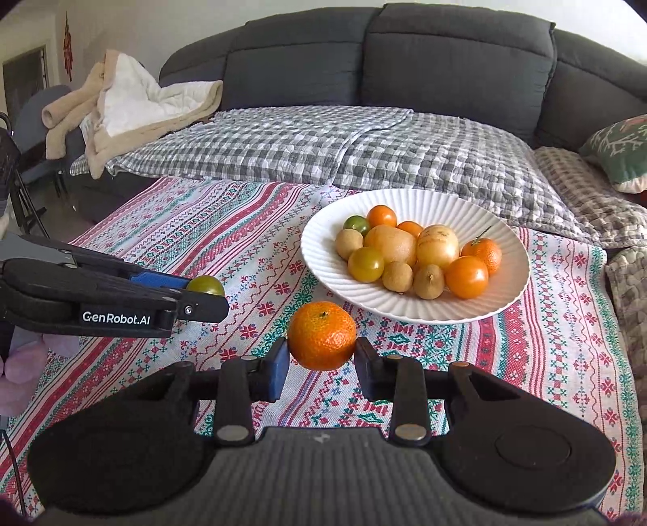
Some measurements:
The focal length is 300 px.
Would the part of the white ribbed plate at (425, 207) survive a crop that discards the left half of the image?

Yes.

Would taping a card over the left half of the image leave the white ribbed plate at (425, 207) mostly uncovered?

Yes.

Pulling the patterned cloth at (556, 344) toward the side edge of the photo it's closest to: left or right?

Right.

